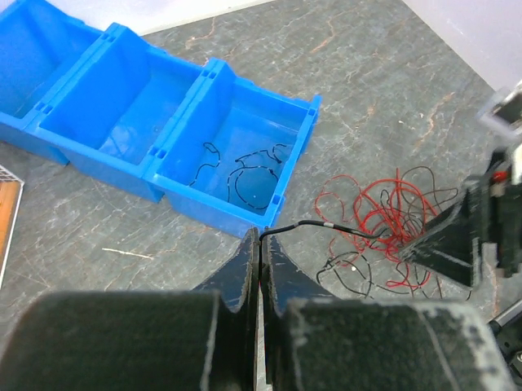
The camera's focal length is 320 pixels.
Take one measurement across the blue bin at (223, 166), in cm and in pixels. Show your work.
Real span ≈ 14.8 cm
Opposite edges: (176, 125), (291, 171)
Apparent span = √((291 − 176)² + (171 − 125)²) = 124 px
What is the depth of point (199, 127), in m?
0.431
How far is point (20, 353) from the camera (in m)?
0.030
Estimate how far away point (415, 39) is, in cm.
66.6
